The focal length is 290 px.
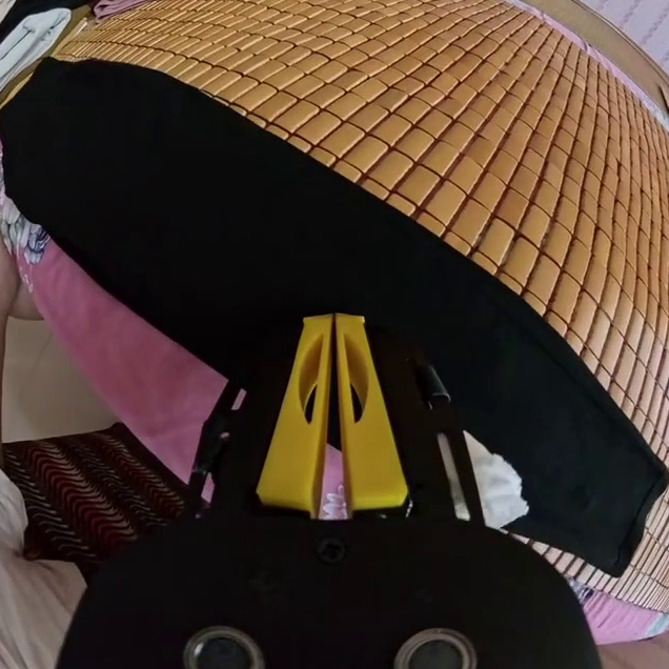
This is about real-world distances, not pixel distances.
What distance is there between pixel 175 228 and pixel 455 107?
0.283 m

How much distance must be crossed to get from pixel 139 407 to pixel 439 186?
281 millimetres

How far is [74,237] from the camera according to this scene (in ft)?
0.611

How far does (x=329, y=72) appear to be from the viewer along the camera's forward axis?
22.4cm

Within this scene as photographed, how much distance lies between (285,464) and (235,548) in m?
0.024

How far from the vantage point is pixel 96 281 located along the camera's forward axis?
187 mm

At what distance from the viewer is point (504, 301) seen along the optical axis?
0.597ft

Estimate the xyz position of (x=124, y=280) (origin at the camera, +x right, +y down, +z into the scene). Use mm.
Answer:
(-156, -38, 184)

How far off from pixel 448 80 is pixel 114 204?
355 mm

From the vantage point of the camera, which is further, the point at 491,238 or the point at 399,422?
the point at 491,238

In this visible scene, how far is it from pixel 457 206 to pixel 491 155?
83 mm

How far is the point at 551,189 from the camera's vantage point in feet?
0.685

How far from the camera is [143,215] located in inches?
7.32

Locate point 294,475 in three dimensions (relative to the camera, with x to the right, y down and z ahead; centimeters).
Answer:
(-0.9, 3.3, 6.4)

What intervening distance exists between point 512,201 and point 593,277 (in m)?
0.099

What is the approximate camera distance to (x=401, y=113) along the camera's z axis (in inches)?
8.60

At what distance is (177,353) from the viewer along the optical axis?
0.589 ft

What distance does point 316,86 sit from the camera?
0.218 meters

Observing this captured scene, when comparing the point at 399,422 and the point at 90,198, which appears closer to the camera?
the point at 399,422

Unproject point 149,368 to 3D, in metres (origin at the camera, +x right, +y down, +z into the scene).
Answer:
(-0.127, 0.025, 0.179)

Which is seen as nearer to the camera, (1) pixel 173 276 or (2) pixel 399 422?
(2) pixel 399 422
